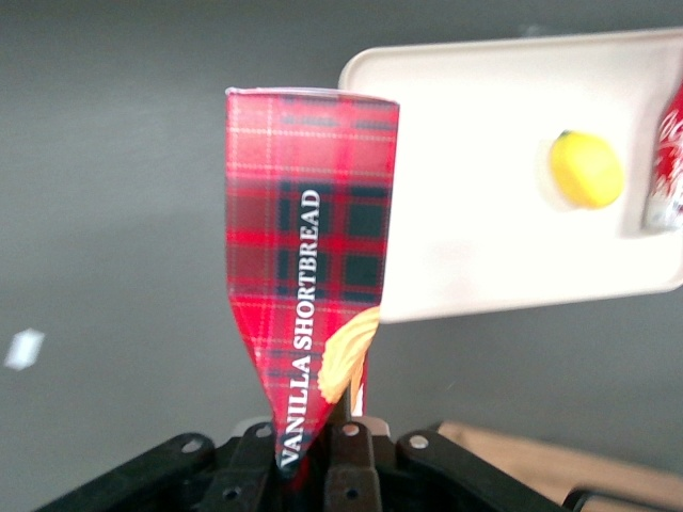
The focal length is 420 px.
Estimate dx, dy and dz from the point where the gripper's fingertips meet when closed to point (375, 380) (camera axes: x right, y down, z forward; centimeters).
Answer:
(4.6, 7.9, 29.5)

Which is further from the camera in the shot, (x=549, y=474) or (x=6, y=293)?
(x=549, y=474)

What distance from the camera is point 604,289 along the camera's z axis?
463mm

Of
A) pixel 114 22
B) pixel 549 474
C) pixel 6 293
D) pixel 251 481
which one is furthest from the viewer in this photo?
pixel 549 474

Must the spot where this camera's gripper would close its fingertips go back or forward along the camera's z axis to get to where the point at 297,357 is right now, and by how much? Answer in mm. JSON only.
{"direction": "back", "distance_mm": 58}

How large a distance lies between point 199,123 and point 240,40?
85 millimetres

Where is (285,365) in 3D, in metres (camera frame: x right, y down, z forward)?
(-0.015, 0.027, 0.106)

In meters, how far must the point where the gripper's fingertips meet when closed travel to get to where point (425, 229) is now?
0.297

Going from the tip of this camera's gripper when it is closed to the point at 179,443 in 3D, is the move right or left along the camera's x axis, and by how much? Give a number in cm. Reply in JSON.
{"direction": "left", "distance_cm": 3.1}

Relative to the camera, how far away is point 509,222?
437 millimetres

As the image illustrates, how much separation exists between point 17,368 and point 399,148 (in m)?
0.449

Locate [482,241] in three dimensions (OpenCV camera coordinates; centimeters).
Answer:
(14.7, -2.1, 43.9)

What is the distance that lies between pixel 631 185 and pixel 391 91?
0.912 feet

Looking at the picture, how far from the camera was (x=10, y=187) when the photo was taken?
1.271ft

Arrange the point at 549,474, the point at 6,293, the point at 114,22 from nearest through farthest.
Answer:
the point at 114,22 → the point at 6,293 → the point at 549,474

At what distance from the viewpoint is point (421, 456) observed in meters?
0.102

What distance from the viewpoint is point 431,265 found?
43.9cm

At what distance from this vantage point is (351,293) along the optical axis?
104 millimetres

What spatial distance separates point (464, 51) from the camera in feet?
1.306

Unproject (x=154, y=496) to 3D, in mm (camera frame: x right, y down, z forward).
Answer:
(-44, 54, 94)

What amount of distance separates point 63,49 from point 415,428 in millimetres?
519

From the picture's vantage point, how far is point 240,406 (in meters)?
0.452

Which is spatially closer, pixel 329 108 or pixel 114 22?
pixel 329 108

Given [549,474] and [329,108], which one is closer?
[329,108]

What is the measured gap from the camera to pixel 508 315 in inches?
18.09

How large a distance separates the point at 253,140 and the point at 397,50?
34.8 centimetres

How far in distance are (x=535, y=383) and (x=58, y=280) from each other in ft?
1.725
